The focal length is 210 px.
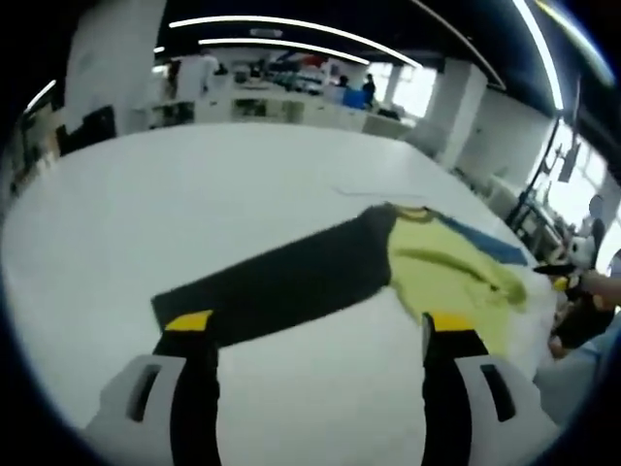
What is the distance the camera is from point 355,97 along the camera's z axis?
2259 millimetres

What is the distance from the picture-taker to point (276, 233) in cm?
30.1

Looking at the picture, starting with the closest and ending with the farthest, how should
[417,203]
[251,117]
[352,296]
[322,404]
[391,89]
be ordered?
[322,404]
[352,296]
[417,203]
[251,117]
[391,89]

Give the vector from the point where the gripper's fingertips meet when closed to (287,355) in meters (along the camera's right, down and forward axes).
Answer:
(-0.028, 0.076, 0.050)

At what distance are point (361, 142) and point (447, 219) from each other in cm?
52.4

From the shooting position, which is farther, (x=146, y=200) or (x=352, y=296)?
(x=146, y=200)

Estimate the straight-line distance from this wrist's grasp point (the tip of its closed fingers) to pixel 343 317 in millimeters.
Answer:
114

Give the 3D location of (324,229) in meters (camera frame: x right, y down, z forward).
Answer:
(0.010, 0.003, 0.330)

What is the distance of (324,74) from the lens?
4.713 meters

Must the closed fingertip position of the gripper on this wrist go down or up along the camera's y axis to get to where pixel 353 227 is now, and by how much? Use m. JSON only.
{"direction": "up", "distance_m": 0.051}

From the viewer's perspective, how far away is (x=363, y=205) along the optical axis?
0.412 metres

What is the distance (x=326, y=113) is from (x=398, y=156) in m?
1.650

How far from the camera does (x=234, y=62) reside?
4004mm

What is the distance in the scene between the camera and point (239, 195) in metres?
0.352

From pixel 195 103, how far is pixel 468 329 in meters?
2.308

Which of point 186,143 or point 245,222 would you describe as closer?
point 245,222

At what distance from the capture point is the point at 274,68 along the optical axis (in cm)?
440.3

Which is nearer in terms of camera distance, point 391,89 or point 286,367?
point 286,367

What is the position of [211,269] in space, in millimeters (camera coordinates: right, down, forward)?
(-133, 51, 228)

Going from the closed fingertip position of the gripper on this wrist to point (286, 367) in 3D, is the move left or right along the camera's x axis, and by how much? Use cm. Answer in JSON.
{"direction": "left", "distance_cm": 2.8}

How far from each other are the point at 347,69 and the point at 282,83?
1.947m

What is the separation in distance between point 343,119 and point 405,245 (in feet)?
7.391

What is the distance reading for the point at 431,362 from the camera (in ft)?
0.205

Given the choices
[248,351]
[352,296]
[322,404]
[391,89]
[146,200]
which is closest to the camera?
[322,404]

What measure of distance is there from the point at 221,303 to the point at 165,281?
0.083 m

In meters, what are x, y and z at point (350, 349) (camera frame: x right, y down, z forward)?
(0.034, 0.130, 0.191)

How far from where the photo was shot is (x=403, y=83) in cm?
431.5
